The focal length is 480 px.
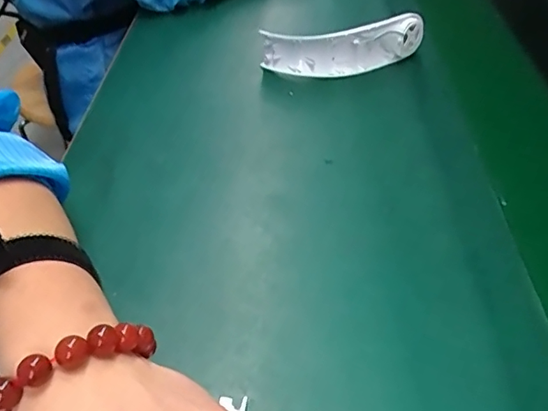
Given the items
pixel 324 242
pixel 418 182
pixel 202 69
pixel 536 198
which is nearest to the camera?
pixel 324 242

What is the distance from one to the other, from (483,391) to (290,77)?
1.193 ft

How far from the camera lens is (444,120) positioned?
499 millimetres

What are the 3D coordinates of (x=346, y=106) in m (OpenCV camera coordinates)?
(0.079, -0.107, 0.522)

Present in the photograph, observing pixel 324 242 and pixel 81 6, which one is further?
pixel 81 6

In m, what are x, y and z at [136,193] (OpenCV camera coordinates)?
(-0.119, -0.011, 0.416)

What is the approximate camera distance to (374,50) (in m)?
0.562

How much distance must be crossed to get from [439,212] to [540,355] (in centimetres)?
14.4

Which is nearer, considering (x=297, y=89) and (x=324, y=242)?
(x=324, y=242)

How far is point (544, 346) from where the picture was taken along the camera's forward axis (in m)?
0.310

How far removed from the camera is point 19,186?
0.289 m

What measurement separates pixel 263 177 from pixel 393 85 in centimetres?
22.1

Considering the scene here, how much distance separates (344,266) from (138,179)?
195 millimetres

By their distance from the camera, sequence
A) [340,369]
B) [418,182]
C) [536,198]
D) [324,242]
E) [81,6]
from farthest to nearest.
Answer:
[81,6] → [536,198] → [418,182] → [324,242] → [340,369]

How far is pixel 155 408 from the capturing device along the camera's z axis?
211mm

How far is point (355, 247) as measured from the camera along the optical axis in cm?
39.6

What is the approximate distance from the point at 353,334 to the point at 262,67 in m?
0.327

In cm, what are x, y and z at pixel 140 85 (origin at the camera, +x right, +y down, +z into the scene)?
(-14.5, -13.0, 52.2)

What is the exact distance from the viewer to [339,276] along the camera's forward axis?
37.6cm

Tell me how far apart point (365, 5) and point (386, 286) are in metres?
0.607

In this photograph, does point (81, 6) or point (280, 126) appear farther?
point (81, 6)

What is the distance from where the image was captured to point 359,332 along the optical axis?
13.75 inches

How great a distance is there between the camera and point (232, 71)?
55.3cm
